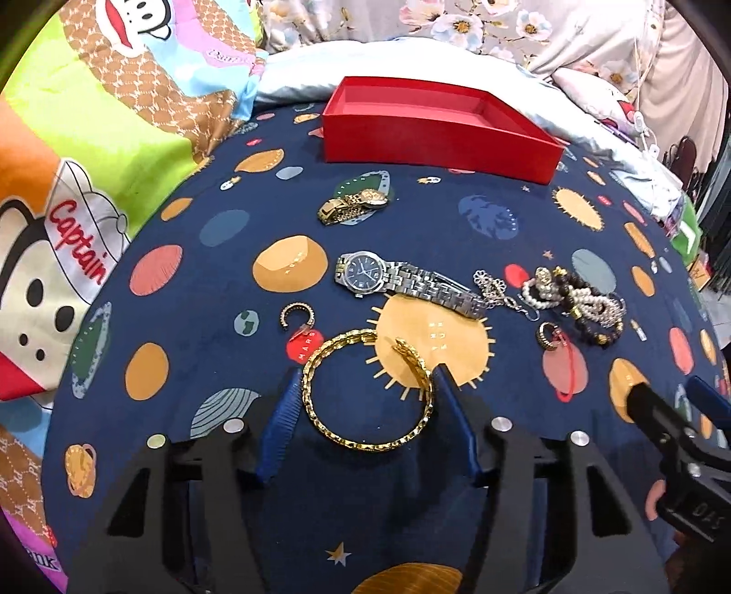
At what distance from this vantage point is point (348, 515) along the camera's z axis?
8.8 centimetres

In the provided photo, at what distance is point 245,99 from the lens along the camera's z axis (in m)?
0.34

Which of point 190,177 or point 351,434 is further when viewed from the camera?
point 190,177

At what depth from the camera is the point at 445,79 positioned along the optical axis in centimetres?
41.7

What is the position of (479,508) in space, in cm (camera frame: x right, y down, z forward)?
(4.9, 9.1, 8.8)

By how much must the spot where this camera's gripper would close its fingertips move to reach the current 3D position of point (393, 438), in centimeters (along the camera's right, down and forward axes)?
(1.2, 2.6, -2.2)

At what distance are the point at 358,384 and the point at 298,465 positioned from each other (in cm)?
4.6

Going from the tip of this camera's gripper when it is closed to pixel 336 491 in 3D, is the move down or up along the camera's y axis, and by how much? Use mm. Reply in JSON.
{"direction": "down", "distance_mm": 44}

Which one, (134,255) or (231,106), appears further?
(231,106)

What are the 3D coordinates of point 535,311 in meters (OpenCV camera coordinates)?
(0.104, 0.009, 0.149)

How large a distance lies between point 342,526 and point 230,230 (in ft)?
0.64

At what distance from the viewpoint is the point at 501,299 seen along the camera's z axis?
152mm

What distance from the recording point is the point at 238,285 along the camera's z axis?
0.15 metres

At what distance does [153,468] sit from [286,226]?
0.548ft

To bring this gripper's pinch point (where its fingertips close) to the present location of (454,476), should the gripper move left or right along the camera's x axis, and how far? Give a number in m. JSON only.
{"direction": "right", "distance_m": 0.038}

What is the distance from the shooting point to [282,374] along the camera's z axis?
12.5cm

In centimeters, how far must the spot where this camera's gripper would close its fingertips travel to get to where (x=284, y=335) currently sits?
4.4

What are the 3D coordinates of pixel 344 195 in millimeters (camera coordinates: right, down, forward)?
(-16, -77, 204)

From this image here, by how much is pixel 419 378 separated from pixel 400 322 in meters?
0.03

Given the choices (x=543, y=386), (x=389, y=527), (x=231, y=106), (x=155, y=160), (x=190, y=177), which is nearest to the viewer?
(x=389, y=527)

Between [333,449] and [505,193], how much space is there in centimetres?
24.3

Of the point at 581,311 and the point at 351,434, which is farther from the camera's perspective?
the point at 581,311

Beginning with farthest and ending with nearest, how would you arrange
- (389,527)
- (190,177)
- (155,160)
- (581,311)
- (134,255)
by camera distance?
(190,177) > (155,160) > (134,255) > (581,311) > (389,527)

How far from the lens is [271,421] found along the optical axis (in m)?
0.08

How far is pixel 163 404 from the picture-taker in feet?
0.36

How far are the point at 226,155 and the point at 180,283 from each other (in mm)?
198

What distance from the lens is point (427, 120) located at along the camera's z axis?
7.95 inches
